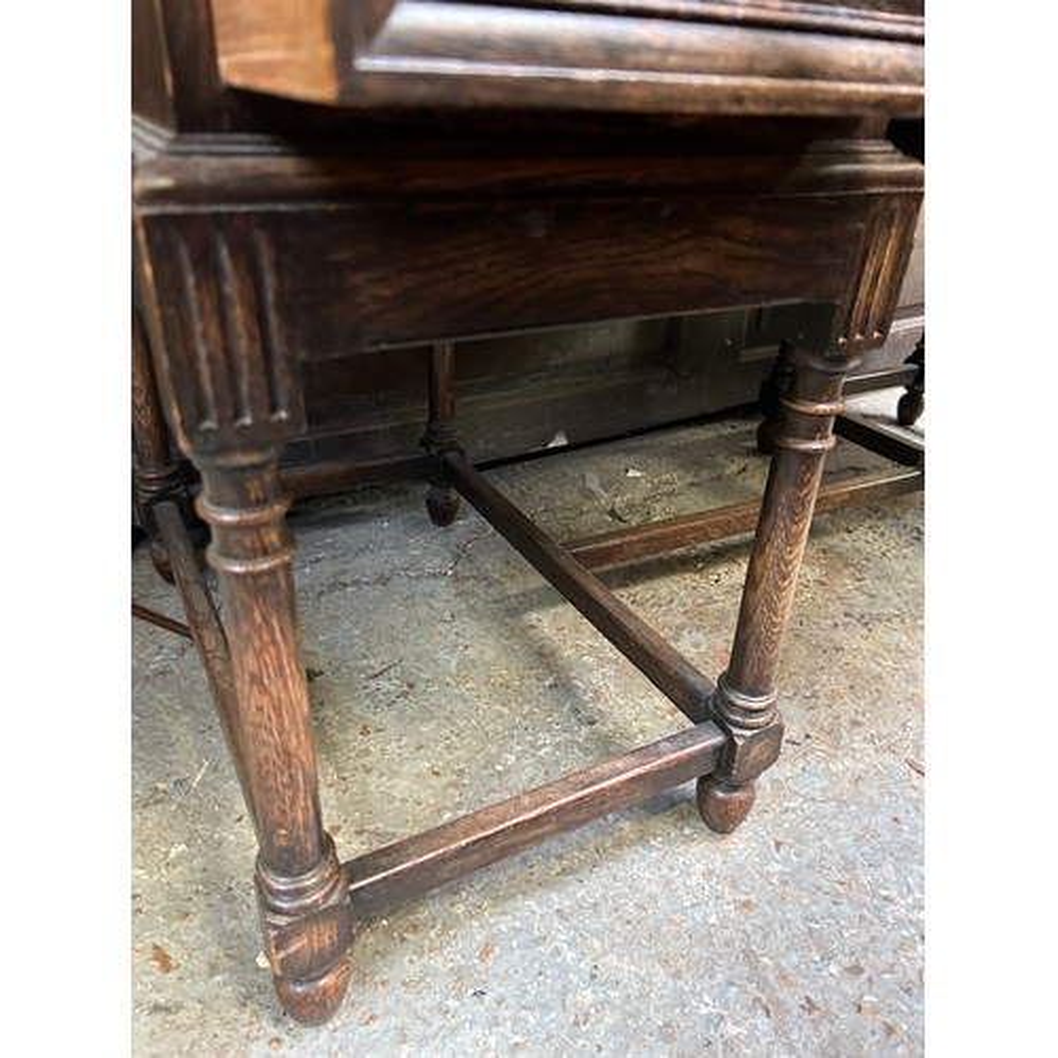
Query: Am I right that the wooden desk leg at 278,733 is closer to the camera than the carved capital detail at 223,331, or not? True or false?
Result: False.
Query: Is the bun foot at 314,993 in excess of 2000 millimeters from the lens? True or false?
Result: False.
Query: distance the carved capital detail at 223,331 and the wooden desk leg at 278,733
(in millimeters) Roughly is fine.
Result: Roughly 278 millimeters.
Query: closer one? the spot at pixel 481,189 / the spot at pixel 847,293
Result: The spot at pixel 481,189.
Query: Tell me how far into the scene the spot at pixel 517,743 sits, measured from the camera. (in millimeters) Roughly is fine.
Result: Roughly 1214 millimeters.
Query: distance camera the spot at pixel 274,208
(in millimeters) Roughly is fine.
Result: Roughly 701 millimeters.
